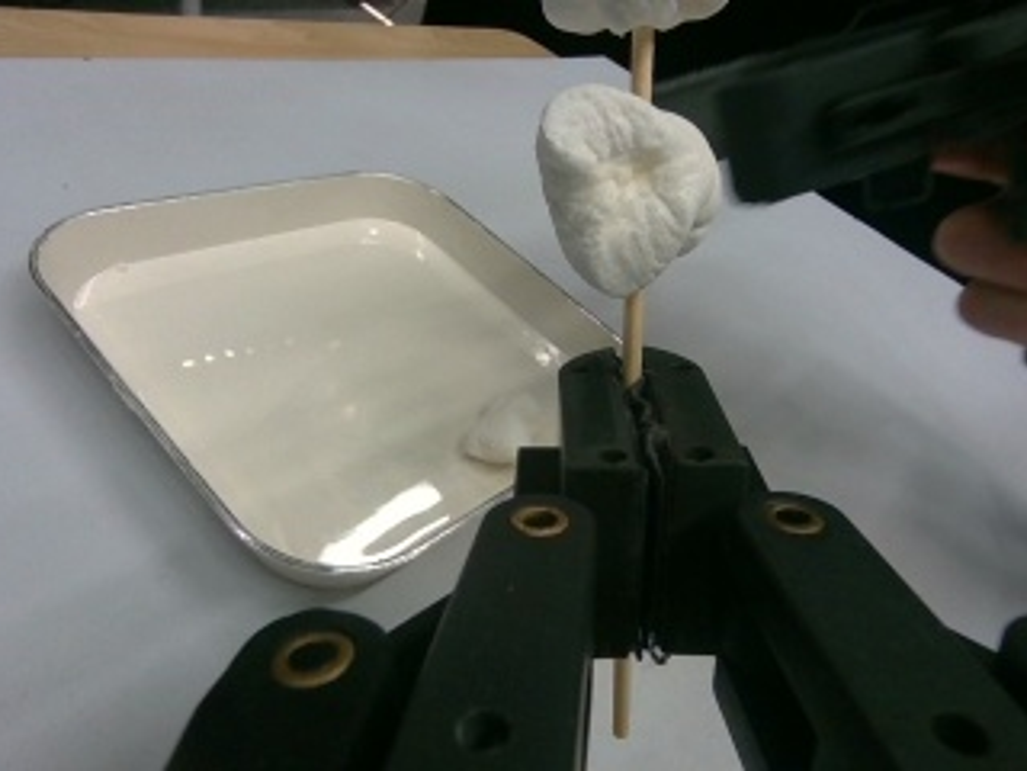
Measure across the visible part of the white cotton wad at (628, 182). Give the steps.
True size: about 2.8 cm
Endpoints: (581, 87), (668, 262)
Apparent size = sqrt((668 - 581)^2 + (262 - 87)^2) = 195 px
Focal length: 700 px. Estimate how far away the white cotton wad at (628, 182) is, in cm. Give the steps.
Depth = focal length * true size / apparent size = 700 * 2.8 / 195 = 10.1 cm
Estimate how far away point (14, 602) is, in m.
0.145
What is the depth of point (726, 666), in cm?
7.7
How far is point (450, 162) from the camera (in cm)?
35.5
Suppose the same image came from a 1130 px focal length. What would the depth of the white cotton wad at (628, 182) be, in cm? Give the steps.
Depth = focal length * true size / apparent size = 1130 * 2.8 / 195 = 16.2 cm
